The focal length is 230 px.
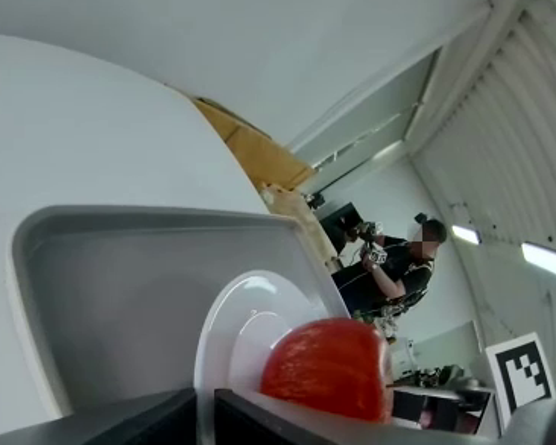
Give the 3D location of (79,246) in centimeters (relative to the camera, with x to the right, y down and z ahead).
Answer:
(-9.6, 0.7, 8.6)

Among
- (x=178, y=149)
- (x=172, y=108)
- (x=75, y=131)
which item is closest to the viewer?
(x=75, y=131)

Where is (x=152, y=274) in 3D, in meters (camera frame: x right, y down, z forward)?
(-0.073, 0.029, 0.118)

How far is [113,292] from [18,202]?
89 millimetres

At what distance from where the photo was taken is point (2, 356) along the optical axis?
1.55 inches

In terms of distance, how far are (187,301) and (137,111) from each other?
0.885 ft

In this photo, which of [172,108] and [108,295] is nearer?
[108,295]

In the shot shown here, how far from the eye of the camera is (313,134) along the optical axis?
149.9cm

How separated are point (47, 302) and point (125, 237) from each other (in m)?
0.06

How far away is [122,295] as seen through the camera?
0.306ft

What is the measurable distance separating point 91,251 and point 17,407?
8.6cm

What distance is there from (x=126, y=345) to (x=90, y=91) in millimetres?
297

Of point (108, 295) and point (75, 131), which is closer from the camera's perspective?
point (108, 295)

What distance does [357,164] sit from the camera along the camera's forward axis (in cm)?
454.7

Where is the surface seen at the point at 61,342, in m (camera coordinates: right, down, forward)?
(-0.085, 0.045, 0.055)

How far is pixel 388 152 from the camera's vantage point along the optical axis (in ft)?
15.58

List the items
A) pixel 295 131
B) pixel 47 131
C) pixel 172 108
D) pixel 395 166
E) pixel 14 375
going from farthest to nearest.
1. pixel 395 166
2. pixel 295 131
3. pixel 172 108
4. pixel 47 131
5. pixel 14 375

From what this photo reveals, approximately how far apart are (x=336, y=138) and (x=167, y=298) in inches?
112.14

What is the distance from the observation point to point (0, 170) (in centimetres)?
8.1

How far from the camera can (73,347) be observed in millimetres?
59

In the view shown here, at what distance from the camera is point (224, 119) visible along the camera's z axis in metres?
0.79

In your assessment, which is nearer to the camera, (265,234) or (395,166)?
(265,234)

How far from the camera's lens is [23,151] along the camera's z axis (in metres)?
0.10
